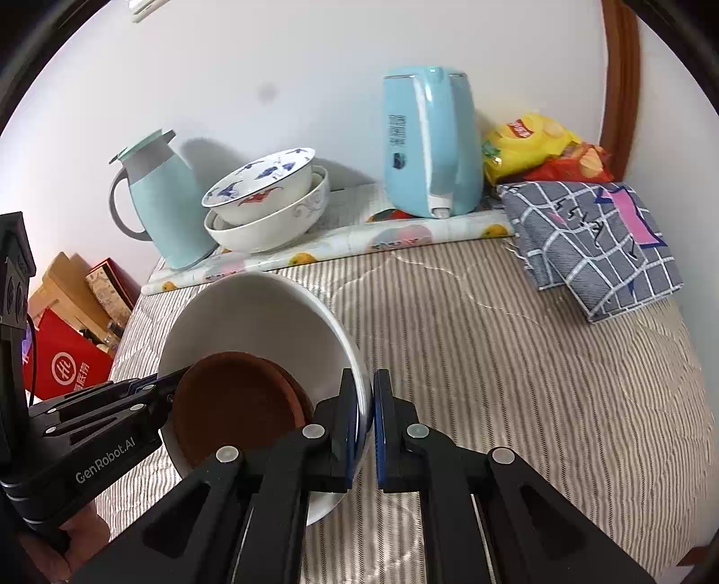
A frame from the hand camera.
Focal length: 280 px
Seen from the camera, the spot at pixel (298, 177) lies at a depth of 314 millimetres.
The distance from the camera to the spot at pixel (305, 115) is 363 millimetres.
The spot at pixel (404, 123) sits 273 millimetres from the camera.
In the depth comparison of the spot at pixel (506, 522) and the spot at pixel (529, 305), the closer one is the spot at pixel (506, 522).
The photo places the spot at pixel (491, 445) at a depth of 189 millimetres.
